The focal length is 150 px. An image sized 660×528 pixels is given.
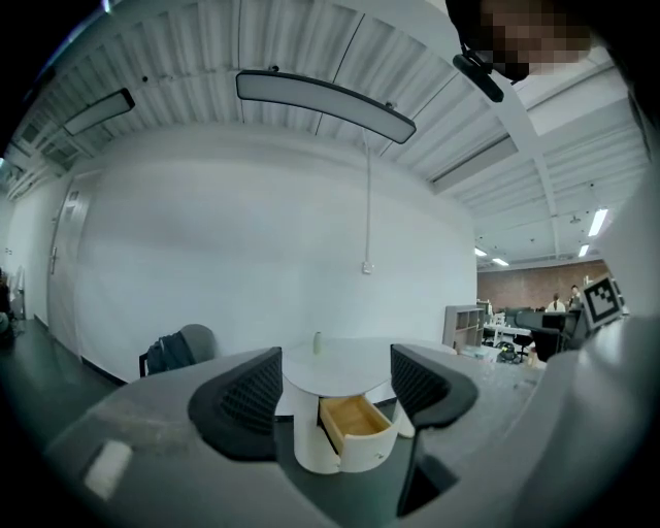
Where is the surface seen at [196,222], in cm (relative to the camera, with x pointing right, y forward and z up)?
(-97.1, 86.9, 31.5)

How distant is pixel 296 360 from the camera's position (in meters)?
0.709

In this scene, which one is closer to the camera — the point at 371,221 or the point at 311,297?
the point at 311,297

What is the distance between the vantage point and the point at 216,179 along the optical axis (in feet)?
3.053

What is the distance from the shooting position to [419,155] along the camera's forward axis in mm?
1309

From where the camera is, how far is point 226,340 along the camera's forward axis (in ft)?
2.831

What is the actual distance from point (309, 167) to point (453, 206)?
1971 mm

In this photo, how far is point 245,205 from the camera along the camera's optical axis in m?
0.991

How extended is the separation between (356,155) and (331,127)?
35.7 centimetres

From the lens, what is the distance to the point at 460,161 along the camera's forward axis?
1.209 meters

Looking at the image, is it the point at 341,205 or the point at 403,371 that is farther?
the point at 341,205

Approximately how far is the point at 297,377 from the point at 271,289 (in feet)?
1.975

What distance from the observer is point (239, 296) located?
3.036 feet

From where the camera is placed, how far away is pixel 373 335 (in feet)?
3.902

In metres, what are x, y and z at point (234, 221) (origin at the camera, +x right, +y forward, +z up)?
(-0.693, 0.959, 0.318)

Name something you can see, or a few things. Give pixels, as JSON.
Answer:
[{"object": "drawer", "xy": [356, 424]}]

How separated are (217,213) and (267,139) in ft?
2.621

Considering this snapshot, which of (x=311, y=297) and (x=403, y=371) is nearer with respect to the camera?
(x=403, y=371)
